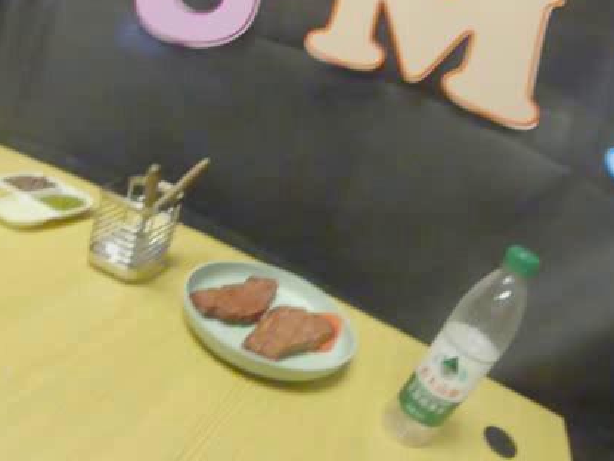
Find the distance between the pale green plate at (228, 342) and the camera. -> around 43.8cm
How much distance separates the camera from the small sauce dish at (27, 198)? -> around 59.9cm
How much distance separates the camera from the wooden table at (107, 402)? -> around 34.2cm
I want to know how far the point at (5, 324) is from the wooden table at (107, 402). -> around 13.9cm
What's the depth to the point at (356, 115)? -> around 72.3cm
